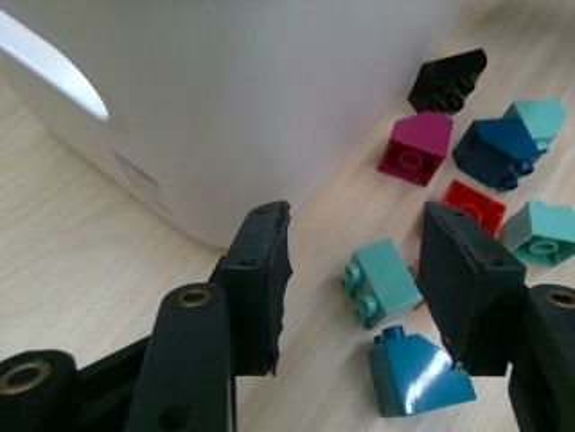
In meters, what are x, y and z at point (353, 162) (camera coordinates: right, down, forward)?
(0.040, -0.032, 0.235)

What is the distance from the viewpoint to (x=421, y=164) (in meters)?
0.229

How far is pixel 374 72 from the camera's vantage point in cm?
17.7

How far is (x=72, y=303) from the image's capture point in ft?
0.631

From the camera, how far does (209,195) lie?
0.148 m

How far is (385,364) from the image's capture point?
0.154m

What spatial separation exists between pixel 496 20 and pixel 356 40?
9.87 inches

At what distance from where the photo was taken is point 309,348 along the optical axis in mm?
184

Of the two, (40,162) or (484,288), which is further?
(40,162)

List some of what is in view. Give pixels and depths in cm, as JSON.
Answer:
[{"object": "dark teal slope", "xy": [419, 373], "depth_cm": 14.7}, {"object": "light teal brick", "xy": [381, 279], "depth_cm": 16.7}]

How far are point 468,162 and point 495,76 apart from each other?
0.101m

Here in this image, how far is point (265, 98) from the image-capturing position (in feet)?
0.365

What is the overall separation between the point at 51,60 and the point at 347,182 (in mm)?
150

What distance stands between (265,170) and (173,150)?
0.034 m

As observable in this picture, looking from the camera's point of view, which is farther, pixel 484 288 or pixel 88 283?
pixel 88 283

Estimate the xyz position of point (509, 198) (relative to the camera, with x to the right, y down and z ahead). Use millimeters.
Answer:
(136, -11, 227)

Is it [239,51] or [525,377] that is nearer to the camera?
[525,377]

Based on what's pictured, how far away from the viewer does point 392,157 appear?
23.1 centimetres
